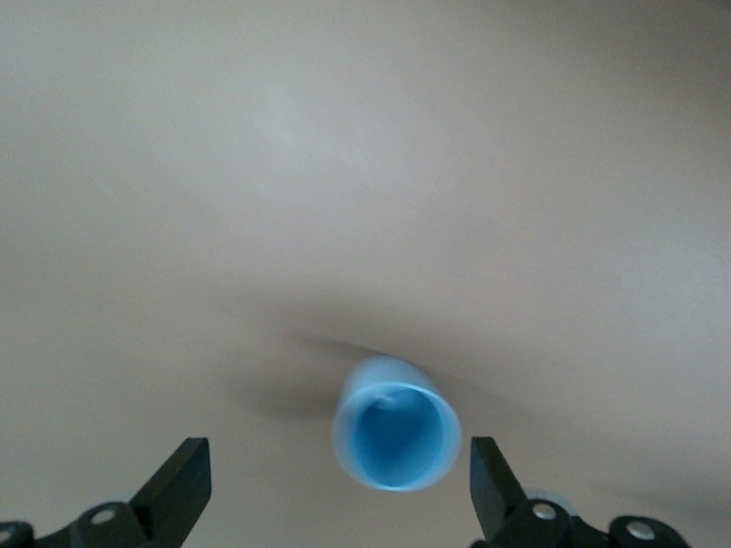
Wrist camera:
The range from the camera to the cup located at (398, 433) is 39 cm.
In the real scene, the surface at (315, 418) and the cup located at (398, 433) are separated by 8 cm, point to point.
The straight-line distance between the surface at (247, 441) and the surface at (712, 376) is 45 cm.
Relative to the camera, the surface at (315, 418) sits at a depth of 41 cm.
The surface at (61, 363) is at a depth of 39 cm.
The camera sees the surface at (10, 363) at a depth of 39 cm.
